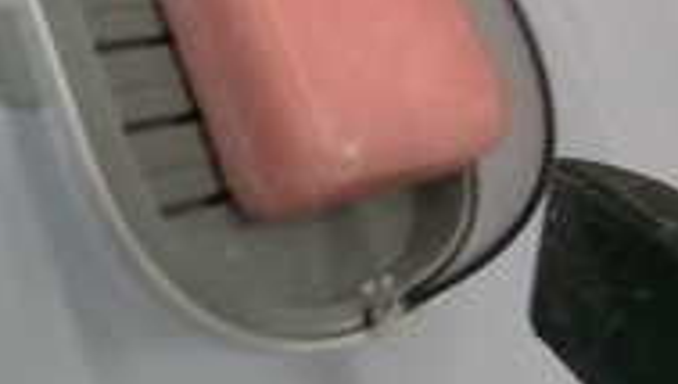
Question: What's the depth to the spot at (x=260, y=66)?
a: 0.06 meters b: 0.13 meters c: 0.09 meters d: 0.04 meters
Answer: b

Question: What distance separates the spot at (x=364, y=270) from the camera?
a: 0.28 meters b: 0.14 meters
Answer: b

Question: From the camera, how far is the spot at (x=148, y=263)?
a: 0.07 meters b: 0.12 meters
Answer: b

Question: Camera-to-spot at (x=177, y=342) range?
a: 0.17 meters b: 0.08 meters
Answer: a

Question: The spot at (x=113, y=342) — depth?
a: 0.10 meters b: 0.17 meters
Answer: b

